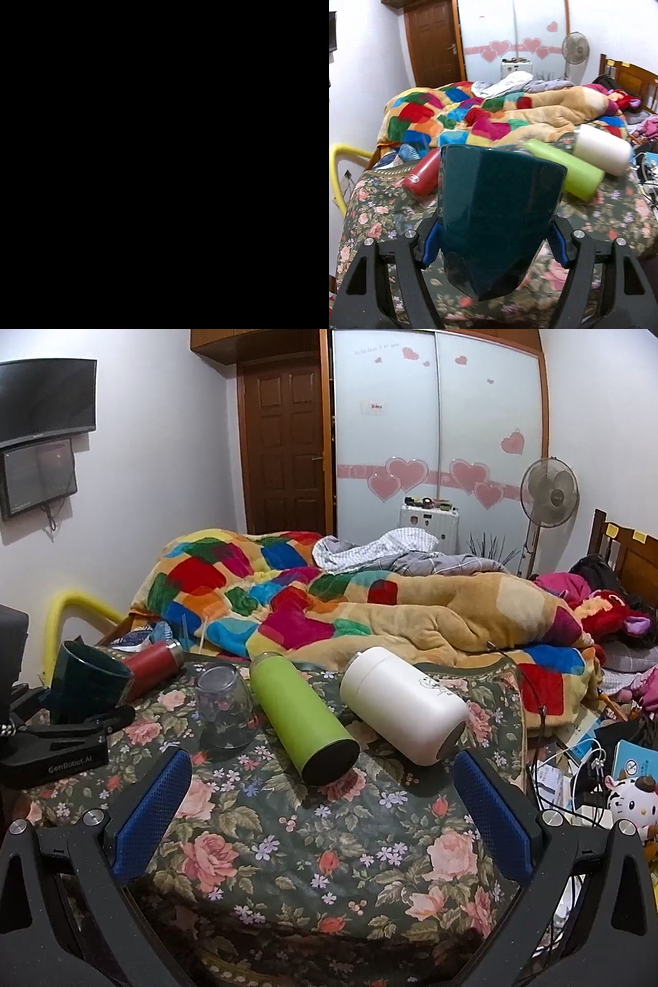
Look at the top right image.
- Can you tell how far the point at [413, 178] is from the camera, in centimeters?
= 25.9
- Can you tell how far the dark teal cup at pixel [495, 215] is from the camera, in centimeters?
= 6.7
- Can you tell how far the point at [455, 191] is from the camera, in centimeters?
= 6.9
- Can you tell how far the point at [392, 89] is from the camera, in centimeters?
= 158.7
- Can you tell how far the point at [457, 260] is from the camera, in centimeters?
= 7.8
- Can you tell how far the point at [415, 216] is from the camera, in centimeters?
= 26.5
